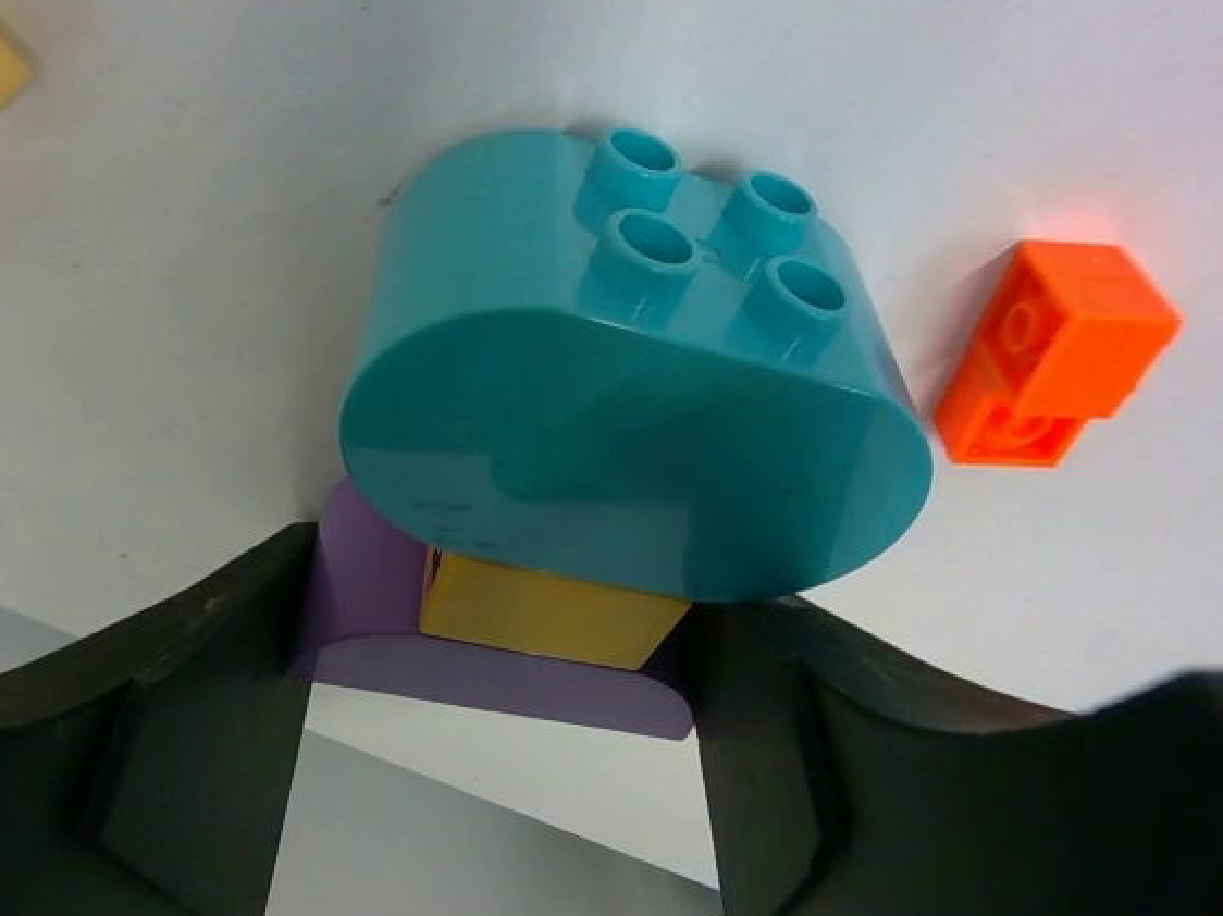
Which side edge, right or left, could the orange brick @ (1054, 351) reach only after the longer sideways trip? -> left
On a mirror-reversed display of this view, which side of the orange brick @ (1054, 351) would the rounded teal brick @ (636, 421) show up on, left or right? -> right
